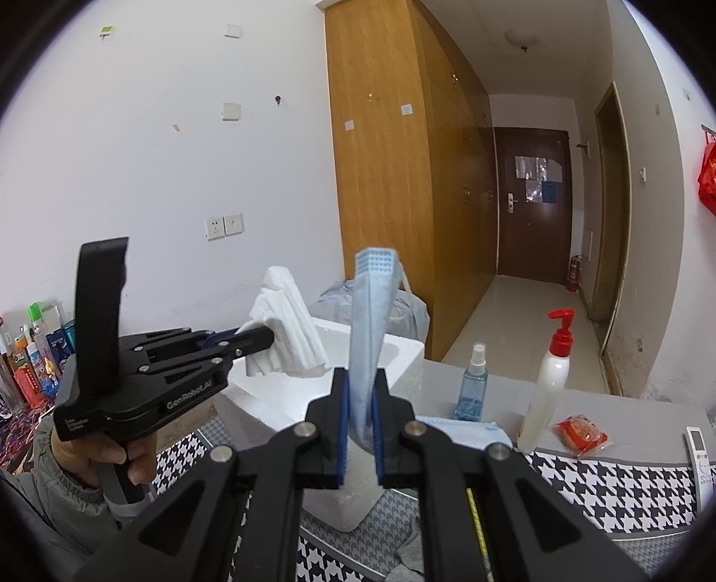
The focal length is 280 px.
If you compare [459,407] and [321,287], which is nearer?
[459,407]

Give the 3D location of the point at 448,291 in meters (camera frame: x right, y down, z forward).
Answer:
(0.555, -0.081, 1.635)

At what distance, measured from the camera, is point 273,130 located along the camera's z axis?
1.087 m

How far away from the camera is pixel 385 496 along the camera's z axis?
266mm

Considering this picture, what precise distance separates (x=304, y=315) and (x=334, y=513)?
19.1 cm

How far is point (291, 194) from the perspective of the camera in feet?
4.176

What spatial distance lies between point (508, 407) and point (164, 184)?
1.211 meters

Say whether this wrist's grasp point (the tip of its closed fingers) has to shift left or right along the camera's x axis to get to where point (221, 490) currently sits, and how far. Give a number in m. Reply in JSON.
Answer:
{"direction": "left", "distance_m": 0.036}

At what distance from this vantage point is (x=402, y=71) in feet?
3.357

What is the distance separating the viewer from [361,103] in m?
1.225

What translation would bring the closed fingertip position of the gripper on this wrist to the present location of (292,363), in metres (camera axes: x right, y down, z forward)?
(-0.055, 0.012, 0.087)

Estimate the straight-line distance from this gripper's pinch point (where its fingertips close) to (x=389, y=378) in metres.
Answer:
0.116

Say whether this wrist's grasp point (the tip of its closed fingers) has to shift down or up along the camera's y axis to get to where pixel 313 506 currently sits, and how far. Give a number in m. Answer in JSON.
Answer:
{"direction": "down", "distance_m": 0.171}

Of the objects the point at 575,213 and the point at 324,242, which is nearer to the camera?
the point at 324,242

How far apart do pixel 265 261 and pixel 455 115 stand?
1550 mm

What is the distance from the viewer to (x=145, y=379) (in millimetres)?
118

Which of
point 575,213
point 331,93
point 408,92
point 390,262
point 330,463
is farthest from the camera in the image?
point 575,213

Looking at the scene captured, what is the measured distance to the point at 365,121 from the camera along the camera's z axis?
1.263 metres

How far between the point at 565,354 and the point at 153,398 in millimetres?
365

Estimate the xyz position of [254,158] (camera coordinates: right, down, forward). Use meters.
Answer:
(-0.472, -0.660, 1.054)

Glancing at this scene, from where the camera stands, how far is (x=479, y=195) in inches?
83.41

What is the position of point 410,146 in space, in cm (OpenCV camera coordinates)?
(25.8, -78.8, 119.2)

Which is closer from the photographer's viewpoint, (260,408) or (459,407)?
(260,408)

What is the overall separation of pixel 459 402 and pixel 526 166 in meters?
3.628

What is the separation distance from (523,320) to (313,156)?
86.02 inches

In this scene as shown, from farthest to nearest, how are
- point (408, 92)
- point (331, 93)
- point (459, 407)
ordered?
point (331, 93) > point (408, 92) > point (459, 407)

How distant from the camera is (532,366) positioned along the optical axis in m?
1.575
